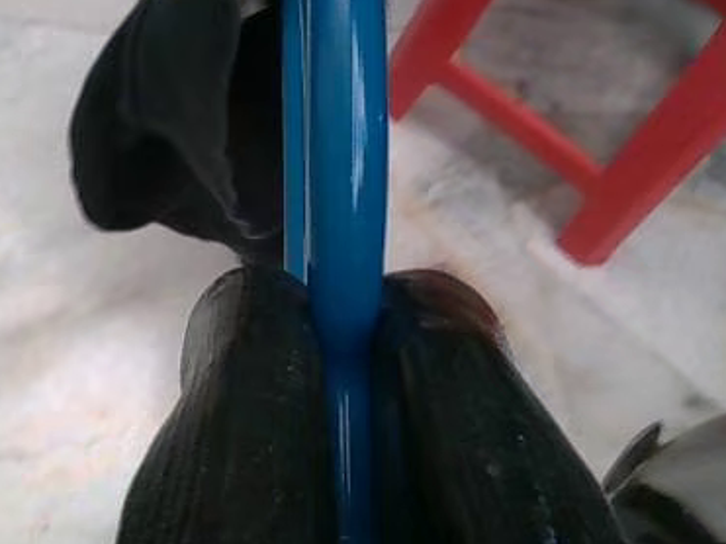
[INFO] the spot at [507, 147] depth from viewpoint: 38.3 inches
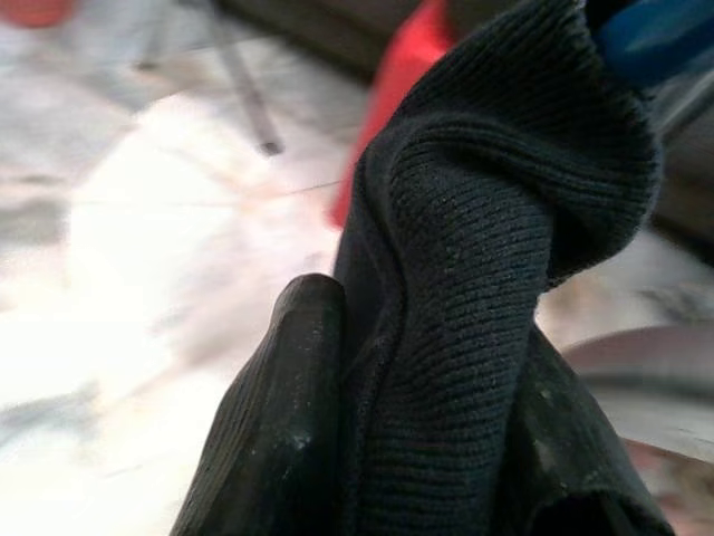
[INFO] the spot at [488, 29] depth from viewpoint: 2.5 inches
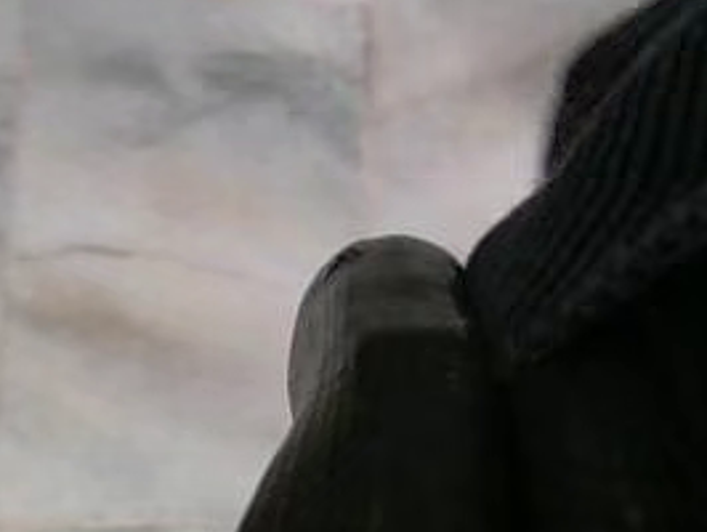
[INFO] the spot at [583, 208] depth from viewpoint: 2.7 inches
